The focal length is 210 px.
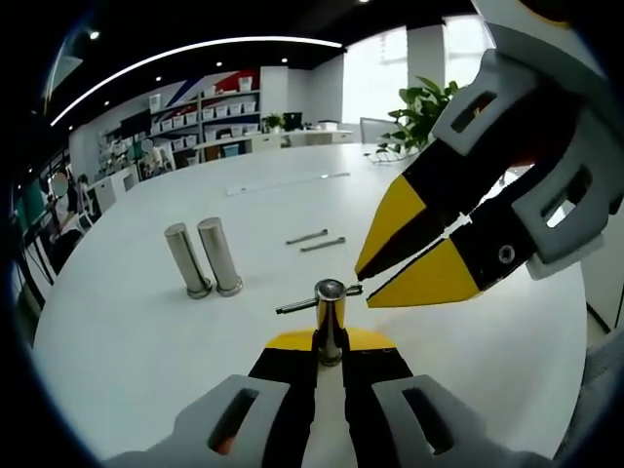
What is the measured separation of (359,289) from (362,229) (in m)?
0.17

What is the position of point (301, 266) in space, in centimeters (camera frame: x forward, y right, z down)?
(19.4, -2.2, 2.6)

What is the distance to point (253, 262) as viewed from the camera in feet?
0.65

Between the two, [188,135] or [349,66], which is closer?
[349,66]

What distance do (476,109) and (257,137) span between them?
281.8 cm

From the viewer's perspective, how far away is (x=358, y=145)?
3.481ft

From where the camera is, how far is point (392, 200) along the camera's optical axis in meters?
0.08

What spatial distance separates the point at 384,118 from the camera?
115.72 inches

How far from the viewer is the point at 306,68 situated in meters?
4.13

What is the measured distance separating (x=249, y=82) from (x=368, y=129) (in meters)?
4.19

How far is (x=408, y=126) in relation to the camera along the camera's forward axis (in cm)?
64.0

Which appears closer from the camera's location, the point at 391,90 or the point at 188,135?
the point at 391,90

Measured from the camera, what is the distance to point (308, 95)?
14.887 feet

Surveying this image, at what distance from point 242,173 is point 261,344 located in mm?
523

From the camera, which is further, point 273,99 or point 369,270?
point 273,99

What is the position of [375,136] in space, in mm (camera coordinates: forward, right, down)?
(1439, 396, -807)

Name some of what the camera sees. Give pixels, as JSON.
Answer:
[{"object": "cotter pin", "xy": [294, 307]}]

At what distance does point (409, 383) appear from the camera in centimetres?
5.3
